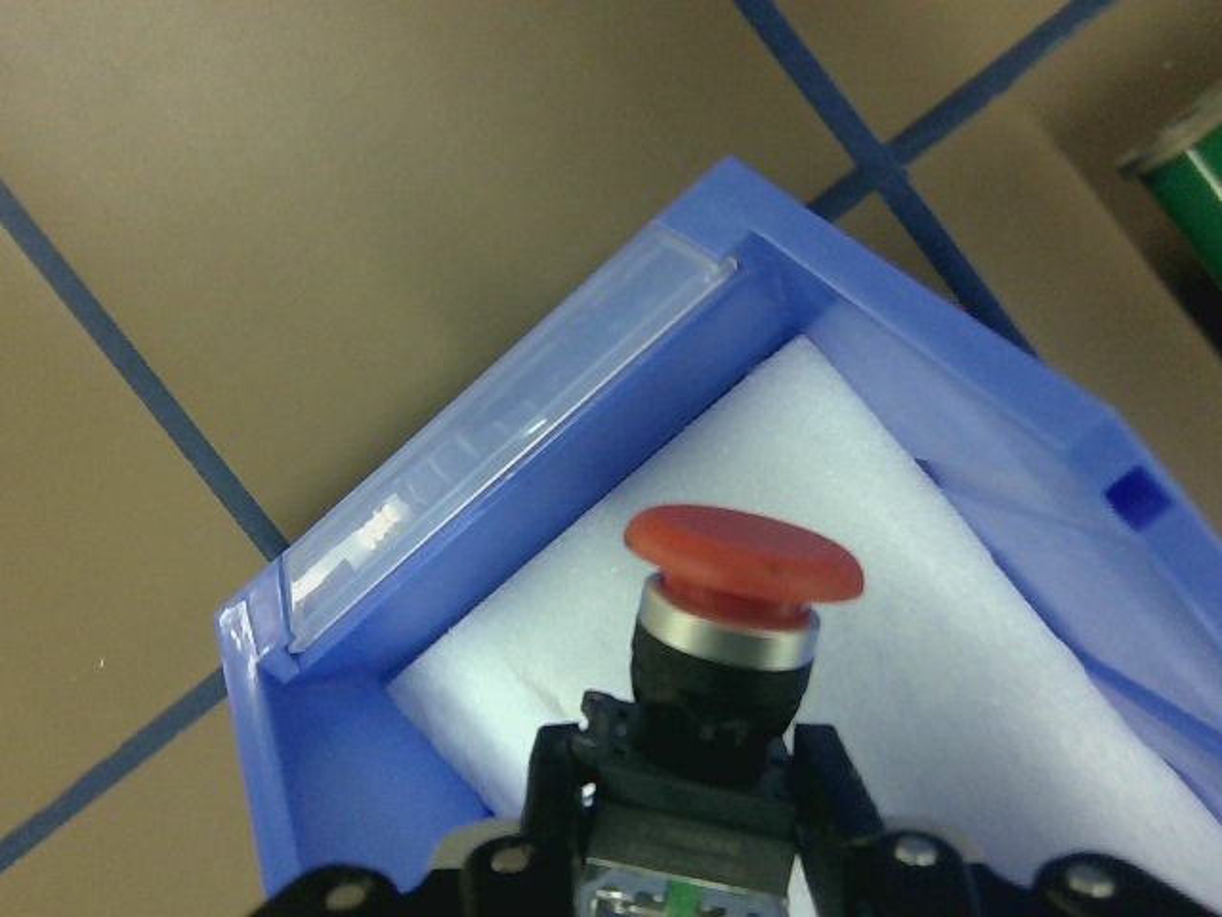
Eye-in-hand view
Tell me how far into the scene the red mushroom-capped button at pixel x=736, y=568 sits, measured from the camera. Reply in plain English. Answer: The red mushroom-capped button at pixel x=736, y=568 sits 5.7in from the camera.
